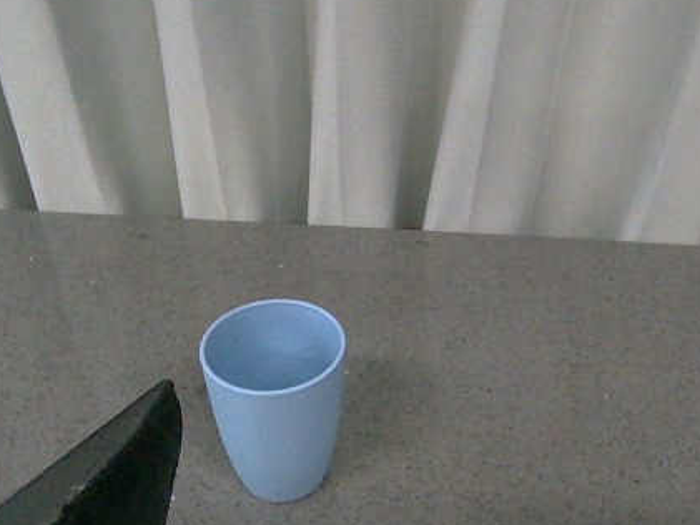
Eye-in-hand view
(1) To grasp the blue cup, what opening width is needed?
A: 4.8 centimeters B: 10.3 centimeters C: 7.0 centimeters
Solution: C
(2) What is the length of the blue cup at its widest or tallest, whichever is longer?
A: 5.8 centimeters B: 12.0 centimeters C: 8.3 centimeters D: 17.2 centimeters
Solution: B
